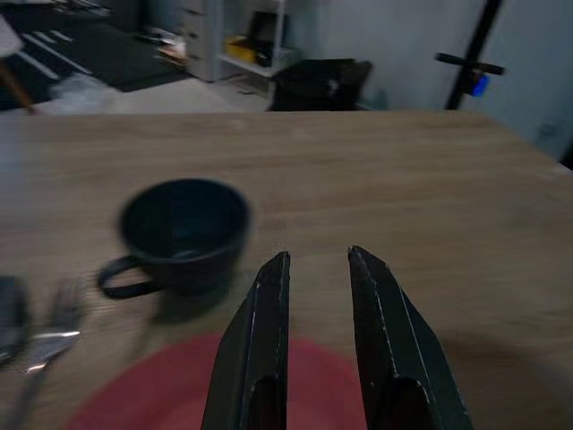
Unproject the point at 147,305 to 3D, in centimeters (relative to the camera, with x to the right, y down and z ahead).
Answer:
(-10.8, 7.0, 27.6)

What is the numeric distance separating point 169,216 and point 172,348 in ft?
0.335

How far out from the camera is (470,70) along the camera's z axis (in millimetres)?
1227

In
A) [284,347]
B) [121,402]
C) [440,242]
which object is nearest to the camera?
[284,347]

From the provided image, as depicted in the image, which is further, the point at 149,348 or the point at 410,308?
the point at 149,348

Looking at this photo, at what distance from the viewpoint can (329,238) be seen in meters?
0.355

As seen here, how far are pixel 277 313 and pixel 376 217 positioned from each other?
32.8 centimetres

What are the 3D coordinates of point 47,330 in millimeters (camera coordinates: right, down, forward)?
(-168, 80, 250)

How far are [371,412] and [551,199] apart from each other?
493 mm

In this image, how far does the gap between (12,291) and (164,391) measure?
0.145 m

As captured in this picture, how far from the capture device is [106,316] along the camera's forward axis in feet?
0.871

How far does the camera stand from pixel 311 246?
342 millimetres

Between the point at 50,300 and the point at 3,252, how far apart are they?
7.2 cm

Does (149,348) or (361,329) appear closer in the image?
(361,329)

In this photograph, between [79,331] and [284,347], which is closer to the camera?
[284,347]

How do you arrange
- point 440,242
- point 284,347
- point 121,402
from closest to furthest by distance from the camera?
point 284,347 → point 121,402 → point 440,242

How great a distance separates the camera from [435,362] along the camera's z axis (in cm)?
6.7

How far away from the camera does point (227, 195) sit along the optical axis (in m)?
0.294

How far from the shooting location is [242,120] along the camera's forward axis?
1.775 feet

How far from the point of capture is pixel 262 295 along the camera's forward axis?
0.272 ft

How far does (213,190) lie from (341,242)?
0.134 m

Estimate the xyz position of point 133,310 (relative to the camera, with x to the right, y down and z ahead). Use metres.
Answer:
(-0.117, 0.072, 0.272)

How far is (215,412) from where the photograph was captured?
6.1 centimetres
